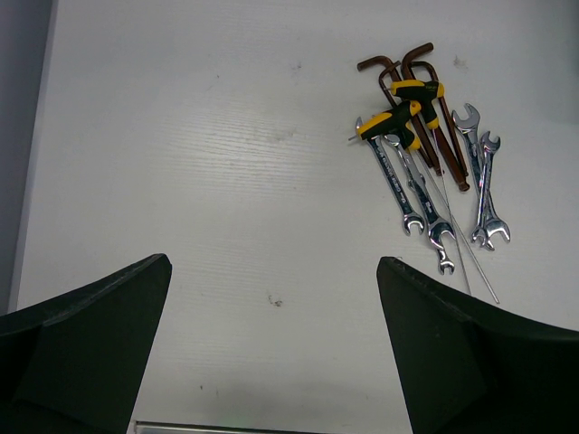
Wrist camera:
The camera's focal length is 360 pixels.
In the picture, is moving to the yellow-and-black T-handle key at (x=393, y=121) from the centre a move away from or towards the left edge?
away from
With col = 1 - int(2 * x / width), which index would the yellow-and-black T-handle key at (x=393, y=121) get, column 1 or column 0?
column 0
